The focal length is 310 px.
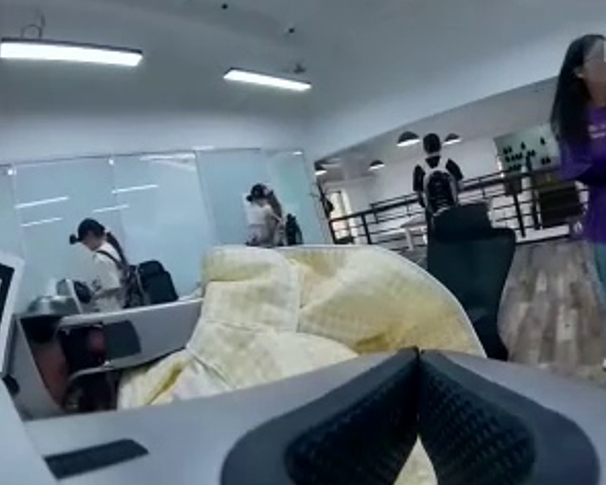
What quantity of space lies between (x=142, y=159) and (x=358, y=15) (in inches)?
155.75

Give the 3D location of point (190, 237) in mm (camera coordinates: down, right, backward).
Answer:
(-56, -1664, -4758)

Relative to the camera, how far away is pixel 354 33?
4764 mm

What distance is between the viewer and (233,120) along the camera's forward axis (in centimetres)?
551.2

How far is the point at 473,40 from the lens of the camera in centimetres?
380.0

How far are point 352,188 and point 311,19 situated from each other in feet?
13.895

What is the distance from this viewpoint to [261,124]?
19.420ft

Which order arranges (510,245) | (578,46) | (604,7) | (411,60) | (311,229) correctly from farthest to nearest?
(311,229) → (411,60) → (604,7) → (510,245) → (578,46)

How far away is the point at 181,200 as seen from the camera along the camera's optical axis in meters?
4.772

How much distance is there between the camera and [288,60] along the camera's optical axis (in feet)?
17.256

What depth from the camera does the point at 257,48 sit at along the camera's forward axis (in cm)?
472.7

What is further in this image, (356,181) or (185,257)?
(356,181)

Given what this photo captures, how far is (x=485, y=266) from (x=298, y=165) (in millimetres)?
5514

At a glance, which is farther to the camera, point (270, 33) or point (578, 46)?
point (270, 33)

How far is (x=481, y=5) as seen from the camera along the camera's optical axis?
3.466m

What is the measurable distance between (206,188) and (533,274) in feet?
15.865

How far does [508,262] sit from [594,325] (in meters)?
1.259

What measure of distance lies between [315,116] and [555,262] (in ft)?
18.016

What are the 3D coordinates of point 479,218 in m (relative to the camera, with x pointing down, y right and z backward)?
(-0.105, 0.881, -1.382)

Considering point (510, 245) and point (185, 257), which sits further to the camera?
point (185, 257)

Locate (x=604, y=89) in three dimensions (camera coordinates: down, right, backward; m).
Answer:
(-0.609, 1.162, -0.736)

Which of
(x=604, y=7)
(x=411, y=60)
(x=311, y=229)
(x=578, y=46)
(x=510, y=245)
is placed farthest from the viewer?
(x=311, y=229)

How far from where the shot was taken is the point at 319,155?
22.142ft
